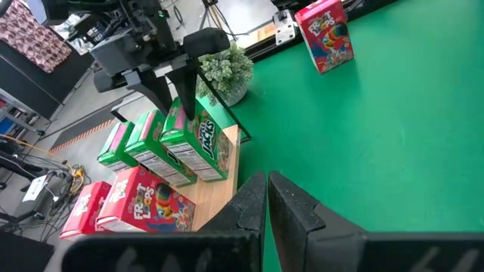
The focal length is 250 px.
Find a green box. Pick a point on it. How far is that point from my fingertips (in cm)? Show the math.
Where the fingertips would meet: at (266, 181), depth: about 11.0 cm
Green box: at (145, 147), depth: about 34.7 cm
Forward = object depth - fingertip depth = 34.7 - 11.0 = 23.7 cm
Right of the fingertips: about -15.0 cm
Down from the fingertips: about -0.6 cm
Straight-line distance = sqrt(forward^2 + right^2 + down^2) = sqrt(23.7^2 + (-15.0)^2 + (-0.6)^2) = 28.1 cm
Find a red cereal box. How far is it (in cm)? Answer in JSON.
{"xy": [79, 227], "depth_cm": 29.4}
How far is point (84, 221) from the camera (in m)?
0.299
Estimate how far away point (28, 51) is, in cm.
442.6
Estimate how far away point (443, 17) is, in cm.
42.7
